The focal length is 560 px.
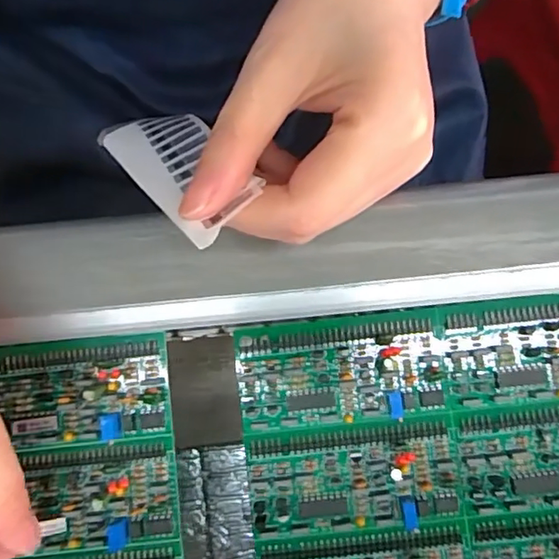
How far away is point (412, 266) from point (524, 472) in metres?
0.09

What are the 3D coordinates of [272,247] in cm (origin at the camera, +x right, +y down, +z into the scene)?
(-0.2, -1.3, 22.1)

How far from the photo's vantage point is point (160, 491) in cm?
22.5

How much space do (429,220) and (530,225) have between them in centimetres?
4.0

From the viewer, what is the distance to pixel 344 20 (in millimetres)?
164

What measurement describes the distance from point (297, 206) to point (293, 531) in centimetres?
13.2

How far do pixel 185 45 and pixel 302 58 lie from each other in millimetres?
230

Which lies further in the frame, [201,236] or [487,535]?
[487,535]

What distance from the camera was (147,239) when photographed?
22.8 cm

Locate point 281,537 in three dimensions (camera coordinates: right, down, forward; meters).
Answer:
(0.001, 0.100, 0.217)

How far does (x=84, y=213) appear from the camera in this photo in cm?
39.4

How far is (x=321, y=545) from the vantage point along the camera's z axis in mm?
218

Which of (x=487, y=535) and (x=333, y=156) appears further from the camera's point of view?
(x=487, y=535)

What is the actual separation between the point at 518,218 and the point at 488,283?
0.03 meters

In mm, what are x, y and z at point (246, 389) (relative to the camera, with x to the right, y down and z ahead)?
(-13, 44, 226)

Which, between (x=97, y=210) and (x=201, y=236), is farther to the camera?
(x=97, y=210)

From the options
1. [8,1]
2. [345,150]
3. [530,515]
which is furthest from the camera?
[8,1]

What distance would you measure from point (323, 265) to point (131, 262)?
0.08 m

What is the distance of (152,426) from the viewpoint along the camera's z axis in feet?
0.75

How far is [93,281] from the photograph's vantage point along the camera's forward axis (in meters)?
0.23

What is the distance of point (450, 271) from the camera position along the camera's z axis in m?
0.22

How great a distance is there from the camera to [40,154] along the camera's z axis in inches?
15.61

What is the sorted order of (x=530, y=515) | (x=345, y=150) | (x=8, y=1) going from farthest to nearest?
(x=8, y=1) > (x=530, y=515) > (x=345, y=150)
